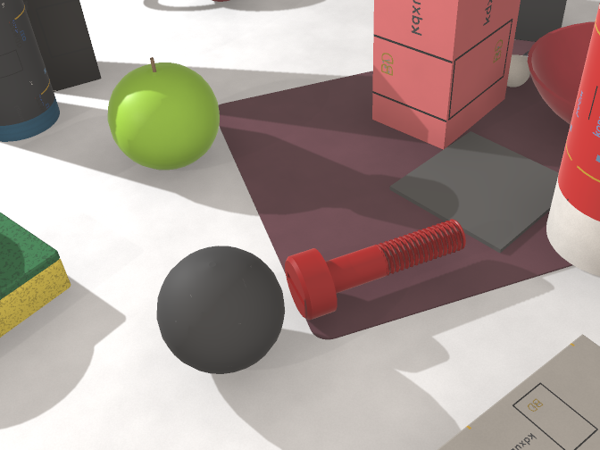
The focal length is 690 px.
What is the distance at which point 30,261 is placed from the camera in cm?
40.7

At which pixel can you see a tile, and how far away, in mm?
(481,189), 473 mm

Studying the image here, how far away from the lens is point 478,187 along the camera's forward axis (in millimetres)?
475

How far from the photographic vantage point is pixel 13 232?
0.427m

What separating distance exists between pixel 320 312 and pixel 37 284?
0.167 m

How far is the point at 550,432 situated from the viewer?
0.963 feet

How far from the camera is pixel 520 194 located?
0.467m

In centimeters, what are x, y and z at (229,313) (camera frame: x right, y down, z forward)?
(-3.4, 4.3, 33.5)

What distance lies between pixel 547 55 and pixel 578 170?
199mm

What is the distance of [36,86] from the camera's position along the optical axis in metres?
0.545

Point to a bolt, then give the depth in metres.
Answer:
[364, 265], 0.393 metres

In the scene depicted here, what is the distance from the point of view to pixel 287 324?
0.400 m

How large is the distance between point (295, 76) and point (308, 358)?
30.6 cm

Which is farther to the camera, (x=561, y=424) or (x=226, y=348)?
(x=226, y=348)

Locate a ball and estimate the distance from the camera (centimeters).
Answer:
(220, 310), 33.4 centimeters

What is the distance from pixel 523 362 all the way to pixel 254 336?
147 millimetres

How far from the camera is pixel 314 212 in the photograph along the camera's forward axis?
0.470 meters

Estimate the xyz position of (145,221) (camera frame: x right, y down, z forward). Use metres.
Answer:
(-0.105, -0.002, 0.475)
